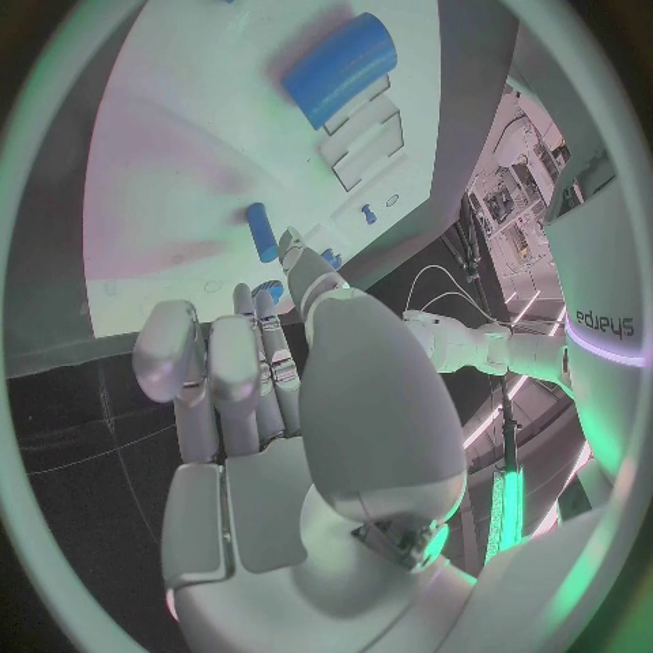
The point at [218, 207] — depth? About 12 centimetres
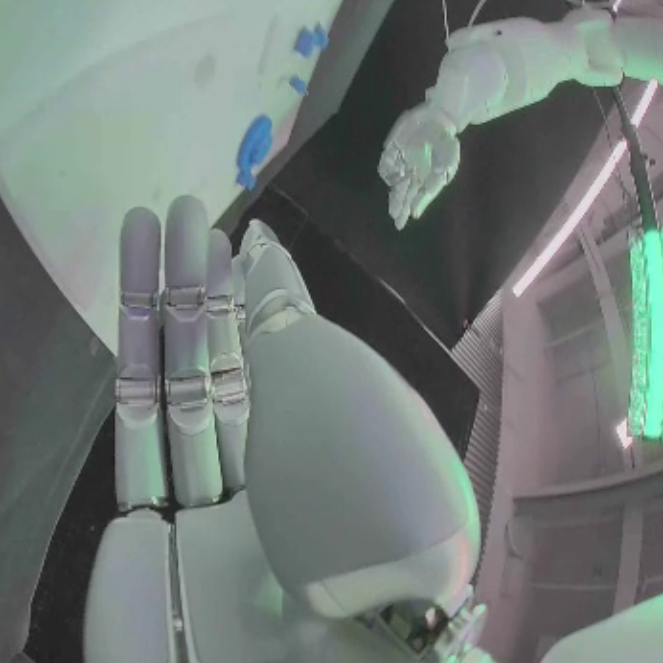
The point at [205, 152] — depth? About 19 centimetres
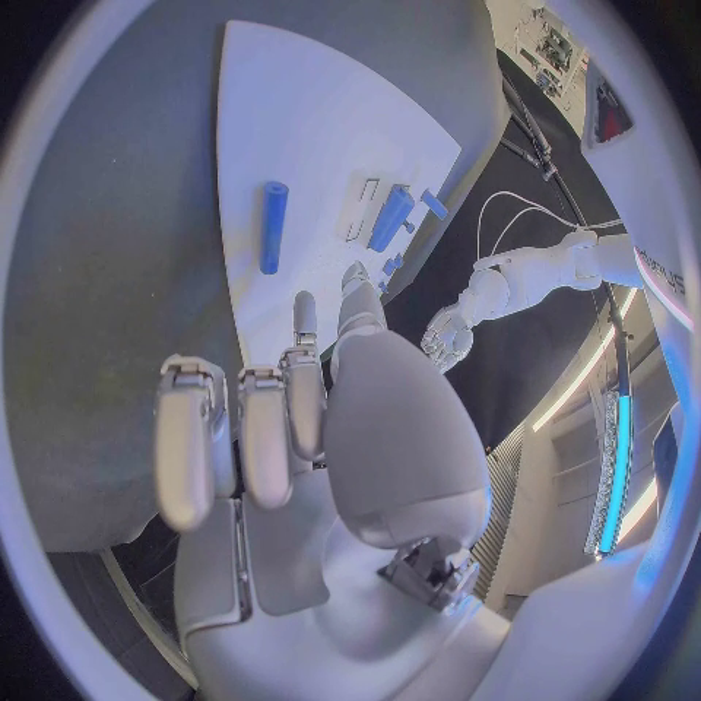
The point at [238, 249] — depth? About 11 centimetres
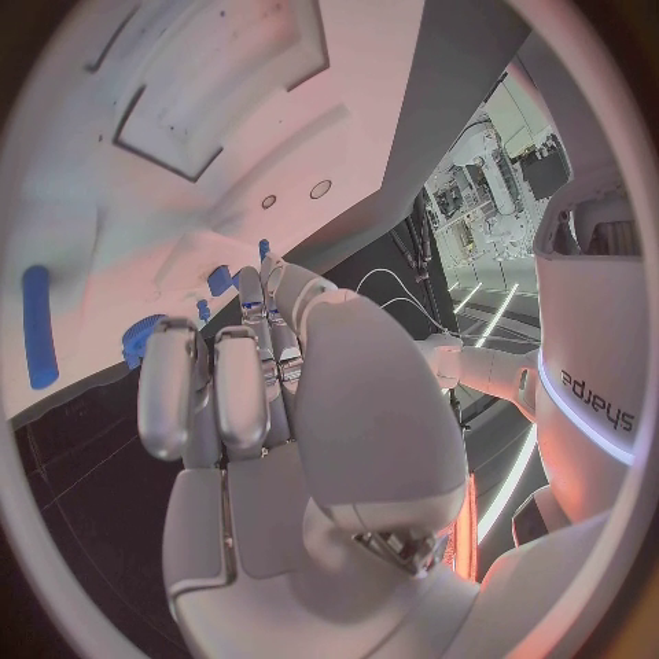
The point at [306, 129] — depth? About 8 centimetres
